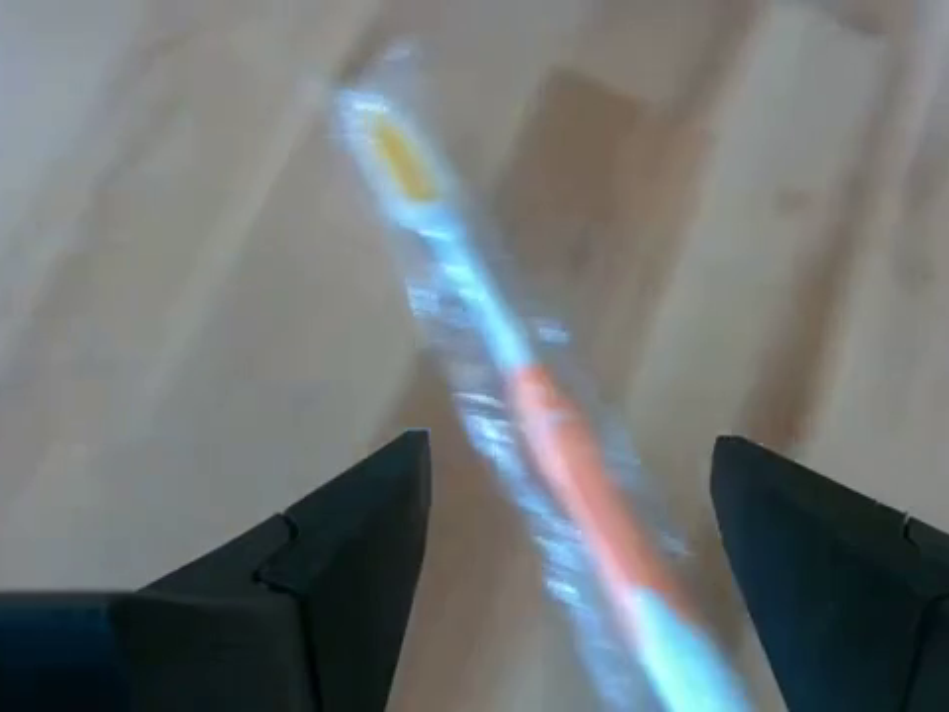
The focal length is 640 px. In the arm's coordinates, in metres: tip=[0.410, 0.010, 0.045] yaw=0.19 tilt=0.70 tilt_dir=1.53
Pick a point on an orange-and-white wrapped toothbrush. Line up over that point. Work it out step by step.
Orange-and-white wrapped toothbrush: pixel (530, 455)
Going straight down, the gripper lands at: (541, 492)
Offset right in the picture ≈ -0.003 m
Offset up in the picture ≈ 0.008 m
Picture right, in the arm's axes = (cos(yaw), sin(yaw)) = (cos(0.19), sin(0.19)) = (0.982, 0.189)
Picture up, in the arm's axes = (-sin(yaw), cos(yaw)) = (-0.189, 0.982)
Move = offset right · picture right + offset up · picture up = -0.003 · (0.982, 0.189) + 0.008 · (-0.189, 0.982) = (-0.004, 0.007) m
New position = tip + move = (0.410, 0.010) + (-0.004, 0.007) = (0.406, 0.017) m
Length of the move = √((-0.004)² + 0.007²) = 0.008 m
Lined up before moving (within 0.02 m)? 0.008 < 0.02, so yes
